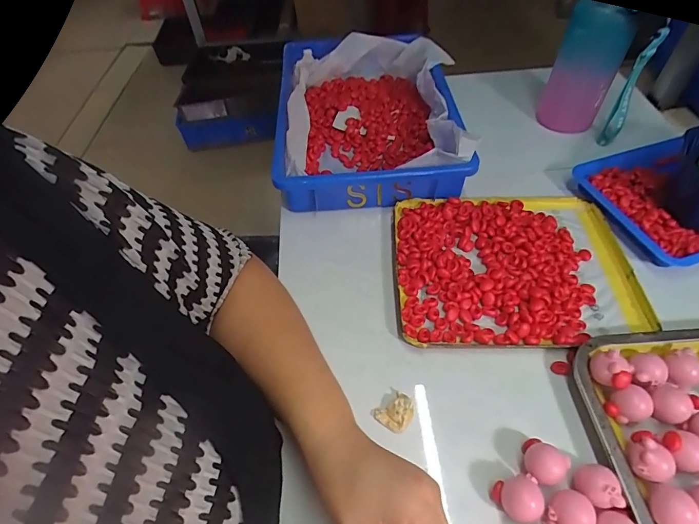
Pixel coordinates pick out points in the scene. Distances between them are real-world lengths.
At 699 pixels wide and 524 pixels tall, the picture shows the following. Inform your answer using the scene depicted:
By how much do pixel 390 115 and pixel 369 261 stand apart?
260mm

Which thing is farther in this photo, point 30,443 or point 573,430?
point 573,430

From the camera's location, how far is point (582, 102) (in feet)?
2.327

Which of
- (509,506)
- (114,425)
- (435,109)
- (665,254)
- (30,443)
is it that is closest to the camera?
(30,443)

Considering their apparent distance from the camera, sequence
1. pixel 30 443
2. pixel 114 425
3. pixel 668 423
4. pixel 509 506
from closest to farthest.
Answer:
pixel 30 443 → pixel 114 425 → pixel 509 506 → pixel 668 423

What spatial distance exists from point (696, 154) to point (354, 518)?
551mm

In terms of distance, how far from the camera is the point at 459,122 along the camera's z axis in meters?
0.519

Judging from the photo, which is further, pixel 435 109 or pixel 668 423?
pixel 435 109

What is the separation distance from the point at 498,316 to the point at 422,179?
0.597ft

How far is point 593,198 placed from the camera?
0.506 meters

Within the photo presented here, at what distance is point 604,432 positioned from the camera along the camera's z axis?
0.325 meters

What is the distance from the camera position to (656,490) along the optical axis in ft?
0.984

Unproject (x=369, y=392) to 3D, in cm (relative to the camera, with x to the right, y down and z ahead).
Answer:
(1.9, 12.8, 39.4)

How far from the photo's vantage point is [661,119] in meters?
0.683

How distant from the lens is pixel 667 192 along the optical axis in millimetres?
498

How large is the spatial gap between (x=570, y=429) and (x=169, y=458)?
333 millimetres

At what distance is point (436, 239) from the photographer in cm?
46.8

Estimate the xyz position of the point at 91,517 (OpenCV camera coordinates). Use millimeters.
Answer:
(-119, 118, 185)

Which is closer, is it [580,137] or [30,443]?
[30,443]

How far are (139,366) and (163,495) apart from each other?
0.070 metres

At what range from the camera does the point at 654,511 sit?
29.6 centimetres

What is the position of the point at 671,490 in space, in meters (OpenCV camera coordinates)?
(0.236, 0.168, 0.295)

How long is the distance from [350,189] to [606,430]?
347 mm
